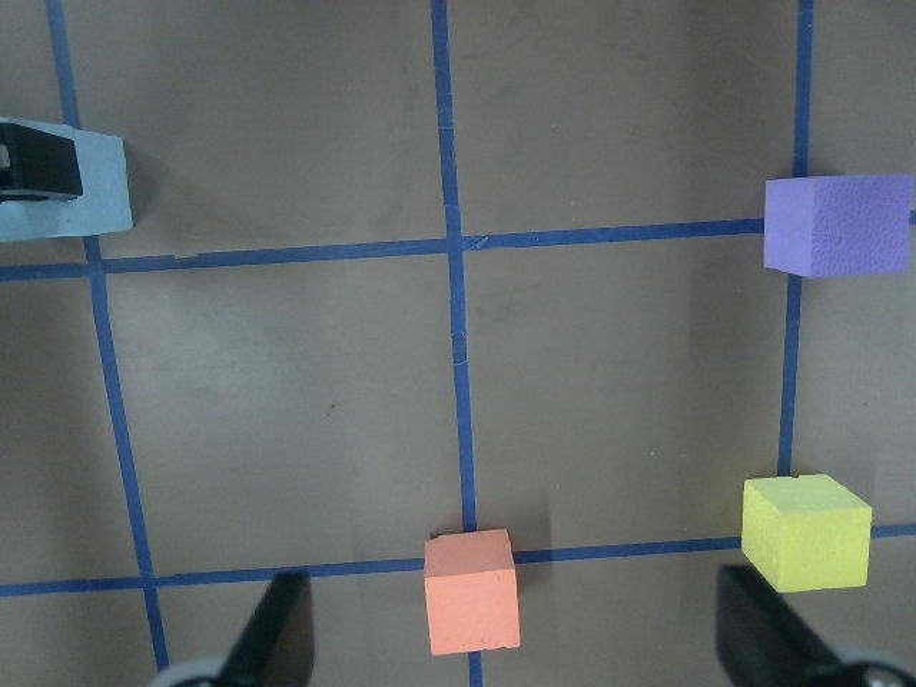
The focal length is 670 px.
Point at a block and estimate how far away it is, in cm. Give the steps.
Pixel: (806, 530)
Endpoints: (806, 475), (806, 590)
Span in the image = 590 - 475 = 115 px
Real span ≈ 8.2 cm
Depth = focal length × real span / span in the image = 670 × 8.2 / 115 = 47.8 cm
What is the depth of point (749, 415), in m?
0.484
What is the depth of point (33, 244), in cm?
44.7
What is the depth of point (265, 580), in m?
0.503
